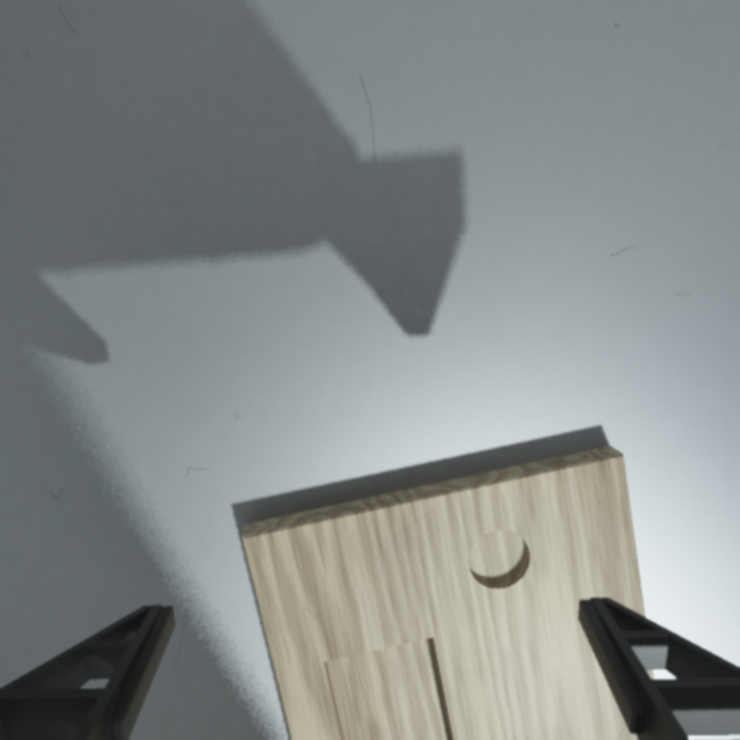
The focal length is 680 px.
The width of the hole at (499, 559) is 1.7 cm.
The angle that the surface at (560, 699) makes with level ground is 0°.
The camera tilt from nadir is 10°.
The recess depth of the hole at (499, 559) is 0.3 cm.
